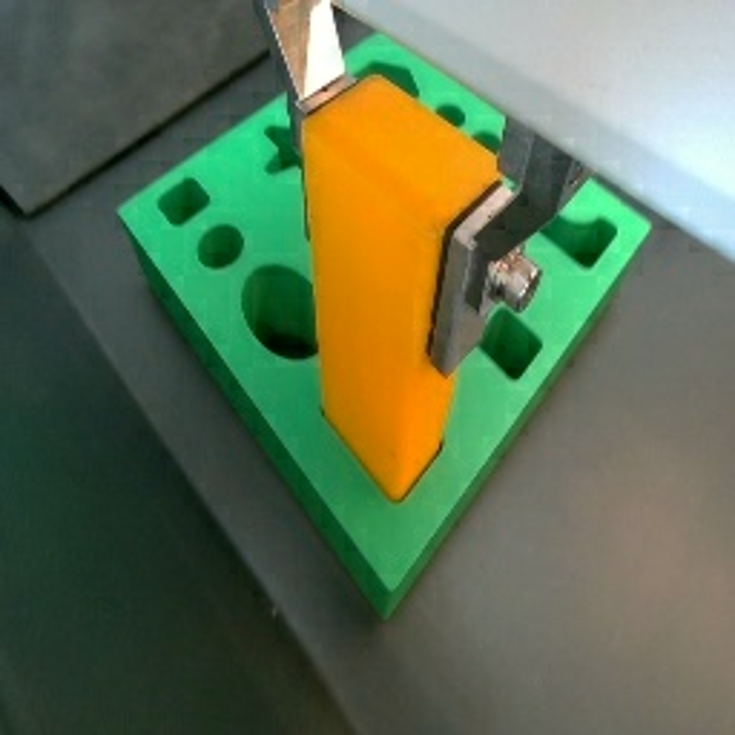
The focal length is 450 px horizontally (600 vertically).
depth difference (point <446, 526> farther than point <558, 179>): 12.0 centimetres
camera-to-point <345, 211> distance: 12.5 centimetres
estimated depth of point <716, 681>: 21.4 centimetres
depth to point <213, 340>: 23.0 centimetres
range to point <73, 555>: 23.2 centimetres
